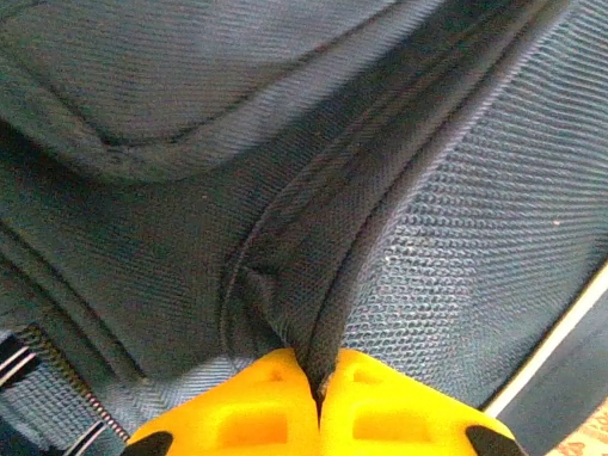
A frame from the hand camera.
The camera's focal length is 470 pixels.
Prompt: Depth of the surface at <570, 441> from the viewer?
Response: 65.4 cm.

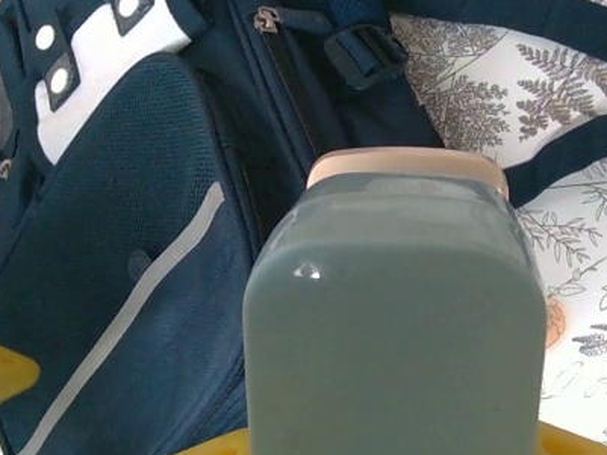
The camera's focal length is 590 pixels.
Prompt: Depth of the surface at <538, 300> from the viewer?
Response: 5.8 cm.

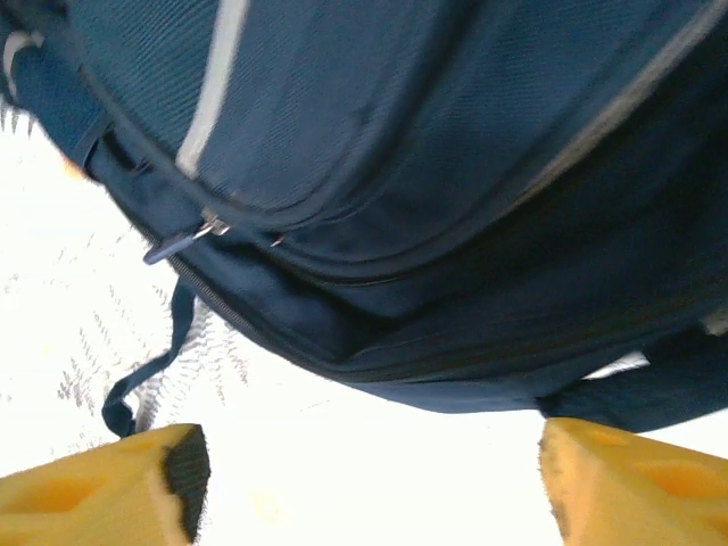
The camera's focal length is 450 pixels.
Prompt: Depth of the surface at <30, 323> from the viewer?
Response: 30.5 cm.

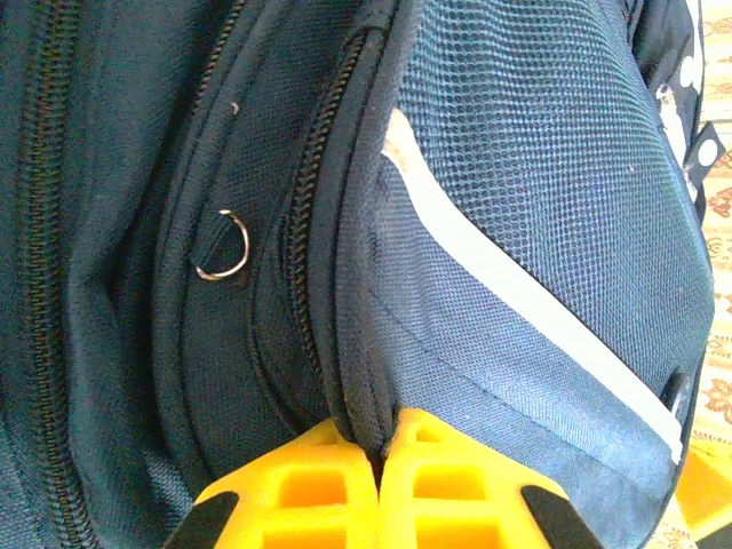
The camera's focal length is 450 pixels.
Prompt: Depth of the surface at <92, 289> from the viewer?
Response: 9.3 cm.

